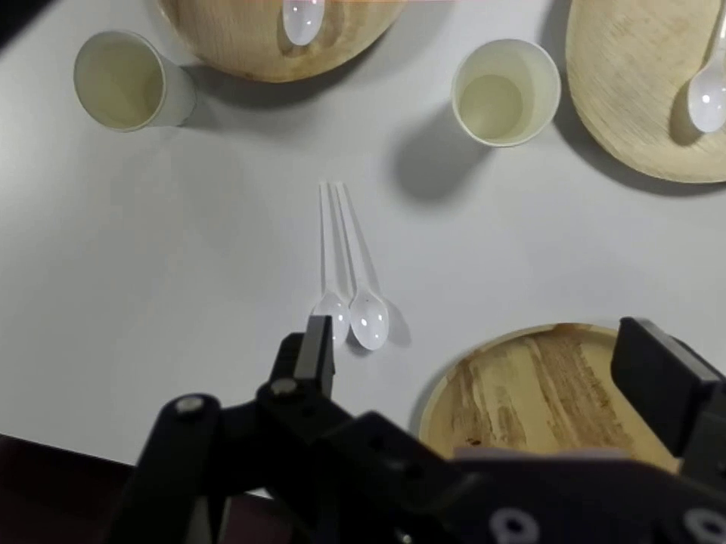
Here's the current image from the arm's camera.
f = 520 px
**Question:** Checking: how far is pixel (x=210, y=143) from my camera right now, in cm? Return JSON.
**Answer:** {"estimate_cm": 49.9}

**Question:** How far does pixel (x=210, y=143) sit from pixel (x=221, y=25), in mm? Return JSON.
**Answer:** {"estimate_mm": 105}

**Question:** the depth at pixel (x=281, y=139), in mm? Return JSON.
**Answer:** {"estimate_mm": 491}

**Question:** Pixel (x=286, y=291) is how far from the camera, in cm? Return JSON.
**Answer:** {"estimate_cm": 51.9}

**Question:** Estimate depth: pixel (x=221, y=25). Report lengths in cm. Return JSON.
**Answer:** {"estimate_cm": 46.8}

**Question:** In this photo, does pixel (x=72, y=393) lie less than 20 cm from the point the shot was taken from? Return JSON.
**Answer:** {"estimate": false}

